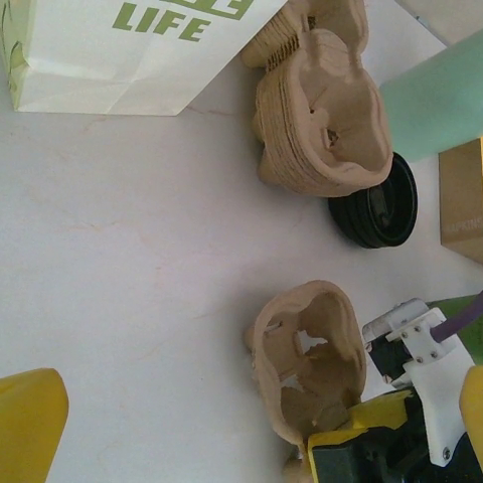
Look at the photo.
**Question:** how far is the bag @ x=77, y=55 in front of gripper along the direction its pointing
Use cm. Just the number.
**Answer:** 14.6

**Question:** How far across, left or right, is the bag @ x=77, y=55 from the jaws? Use cm.
**Answer:** left 9.1

